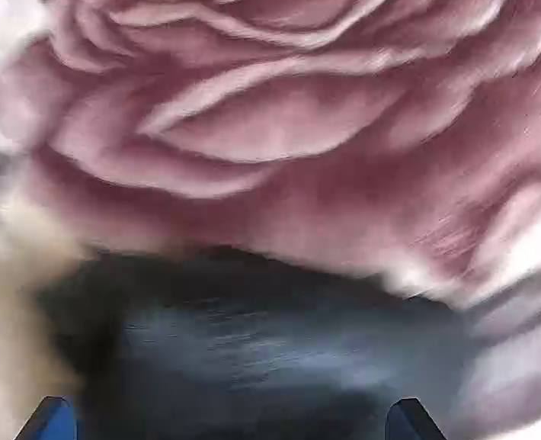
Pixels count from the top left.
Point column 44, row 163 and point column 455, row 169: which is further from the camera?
point column 44, row 163
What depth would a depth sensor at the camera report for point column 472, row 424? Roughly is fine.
301 mm
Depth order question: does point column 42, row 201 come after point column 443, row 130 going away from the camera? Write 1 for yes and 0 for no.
1
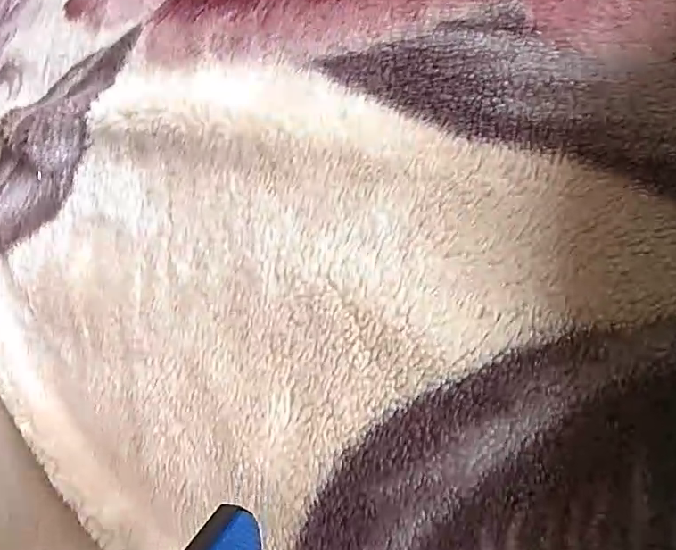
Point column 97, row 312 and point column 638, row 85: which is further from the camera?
point column 97, row 312
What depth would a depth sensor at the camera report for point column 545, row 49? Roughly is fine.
161 mm
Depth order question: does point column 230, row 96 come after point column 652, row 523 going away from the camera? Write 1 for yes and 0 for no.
1
